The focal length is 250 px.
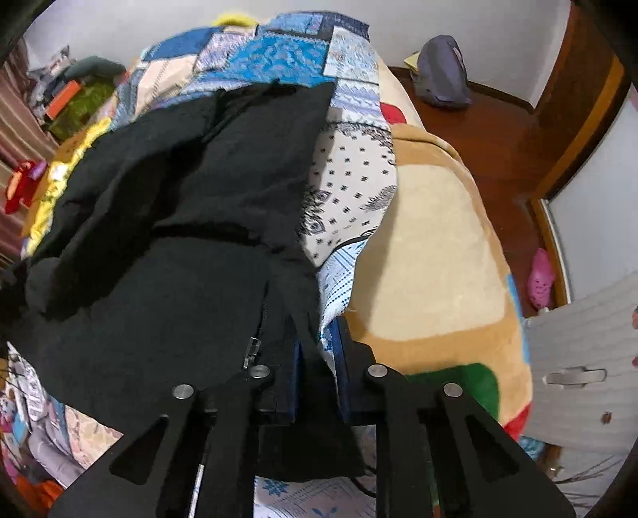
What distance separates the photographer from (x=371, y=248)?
0.19 meters

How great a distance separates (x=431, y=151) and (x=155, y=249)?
1.025ft

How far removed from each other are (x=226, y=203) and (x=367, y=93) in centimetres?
36.4

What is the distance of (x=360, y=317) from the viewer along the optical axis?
168 mm

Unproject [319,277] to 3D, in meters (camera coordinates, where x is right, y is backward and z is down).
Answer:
(0.006, -0.160, 0.008)

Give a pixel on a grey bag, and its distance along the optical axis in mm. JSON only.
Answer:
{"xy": [441, 73], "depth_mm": 854}

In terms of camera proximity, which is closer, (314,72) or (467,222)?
(467,222)

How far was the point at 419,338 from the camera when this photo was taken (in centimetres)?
15.8

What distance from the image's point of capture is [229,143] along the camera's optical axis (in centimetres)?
21.0

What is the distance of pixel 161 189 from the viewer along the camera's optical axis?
0.19m

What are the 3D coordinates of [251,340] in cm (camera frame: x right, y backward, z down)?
(-3.7, -14.9, 4.8)

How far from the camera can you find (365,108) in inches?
13.34

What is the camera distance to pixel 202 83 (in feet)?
0.99

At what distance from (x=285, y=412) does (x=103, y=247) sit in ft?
0.65

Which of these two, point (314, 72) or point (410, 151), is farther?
point (314, 72)

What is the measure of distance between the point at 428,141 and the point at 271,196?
8.93 inches

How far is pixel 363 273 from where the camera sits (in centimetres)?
18.2

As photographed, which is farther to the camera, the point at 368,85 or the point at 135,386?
the point at 368,85
